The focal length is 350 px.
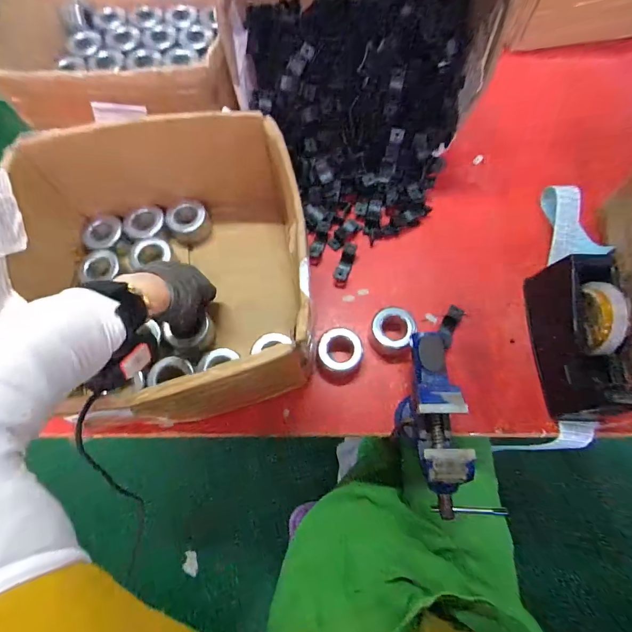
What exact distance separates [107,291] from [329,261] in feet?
1.07

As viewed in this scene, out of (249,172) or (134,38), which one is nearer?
(249,172)

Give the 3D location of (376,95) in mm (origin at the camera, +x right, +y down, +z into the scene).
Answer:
(89, -327, 519)

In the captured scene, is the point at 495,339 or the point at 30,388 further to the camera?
the point at 495,339

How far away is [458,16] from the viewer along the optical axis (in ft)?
1.61

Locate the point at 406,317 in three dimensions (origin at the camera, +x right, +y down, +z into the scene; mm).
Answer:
(125, 2, 481)

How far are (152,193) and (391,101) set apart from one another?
392mm

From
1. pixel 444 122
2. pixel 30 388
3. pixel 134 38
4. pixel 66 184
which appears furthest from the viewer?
pixel 134 38

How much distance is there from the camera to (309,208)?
1.840ft

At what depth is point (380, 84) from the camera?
516 millimetres

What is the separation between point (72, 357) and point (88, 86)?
0.41 m

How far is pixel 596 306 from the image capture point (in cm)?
41.9

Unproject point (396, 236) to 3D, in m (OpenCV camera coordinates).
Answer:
(0.130, -0.129, 0.566)

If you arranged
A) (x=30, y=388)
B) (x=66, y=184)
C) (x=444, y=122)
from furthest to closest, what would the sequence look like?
(x=444, y=122) → (x=66, y=184) → (x=30, y=388)

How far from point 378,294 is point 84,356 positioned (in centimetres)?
38.6

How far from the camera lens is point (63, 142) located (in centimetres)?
44.4

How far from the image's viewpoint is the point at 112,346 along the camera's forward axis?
0.30 m

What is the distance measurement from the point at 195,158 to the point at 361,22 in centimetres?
31.0

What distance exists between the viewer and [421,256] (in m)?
0.57

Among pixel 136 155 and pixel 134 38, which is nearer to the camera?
pixel 136 155

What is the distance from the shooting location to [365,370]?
496 millimetres

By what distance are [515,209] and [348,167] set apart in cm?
28.9

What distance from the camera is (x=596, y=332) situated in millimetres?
419
